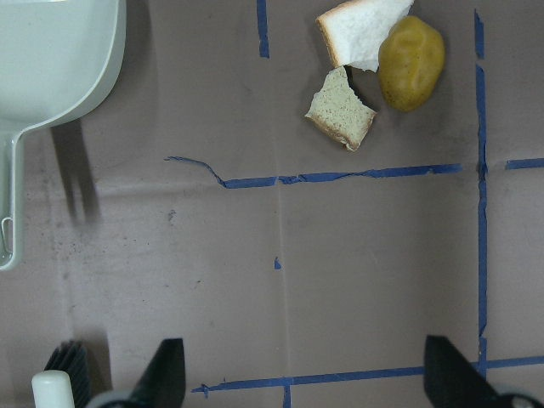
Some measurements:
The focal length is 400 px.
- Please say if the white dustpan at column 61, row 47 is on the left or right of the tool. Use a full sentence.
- To center on the white dustpan at column 61, row 47, the arm must translate left.
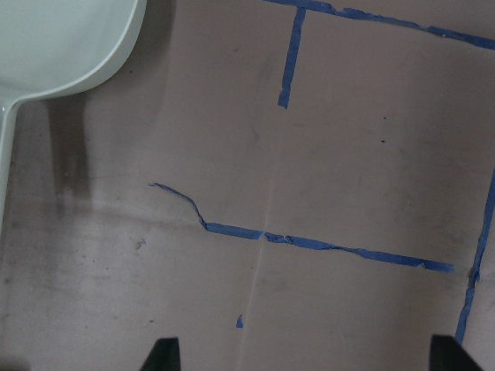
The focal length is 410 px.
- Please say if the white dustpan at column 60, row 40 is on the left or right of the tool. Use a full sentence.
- To center on the white dustpan at column 60, row 40, the arm must translate left.
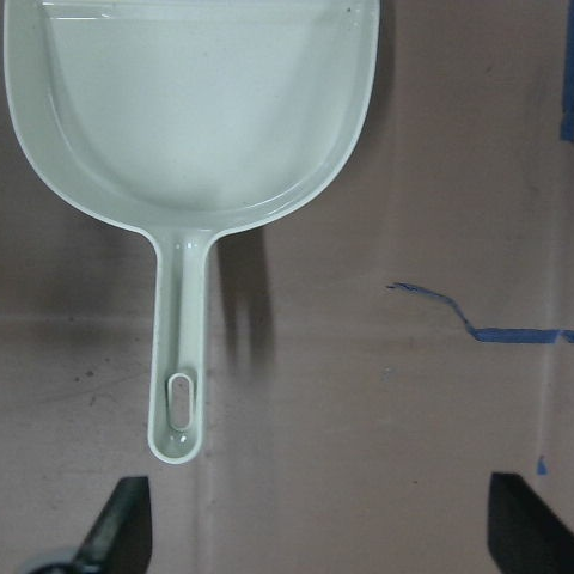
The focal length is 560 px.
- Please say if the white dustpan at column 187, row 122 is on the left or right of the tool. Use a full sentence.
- To center on the white dustpan at column 187, row 122, the arm must translate left.
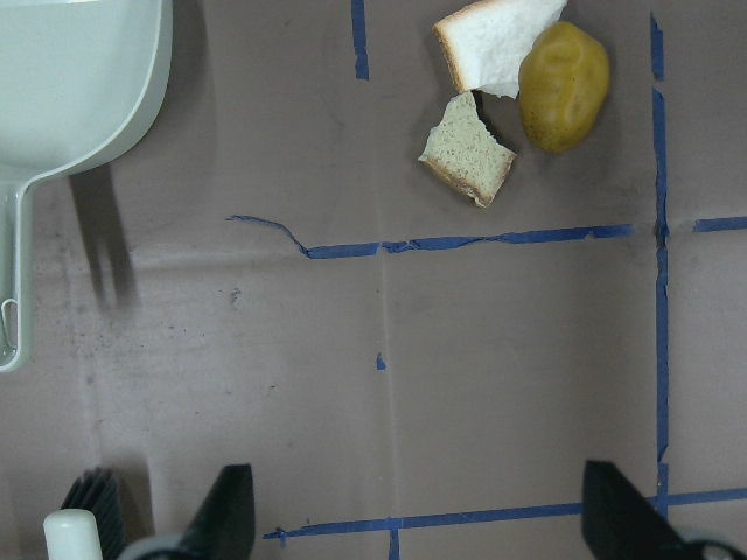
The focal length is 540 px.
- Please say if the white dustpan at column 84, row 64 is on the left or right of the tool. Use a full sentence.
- To center on the white dustpan at column 84, row 64, the arm must translate left.
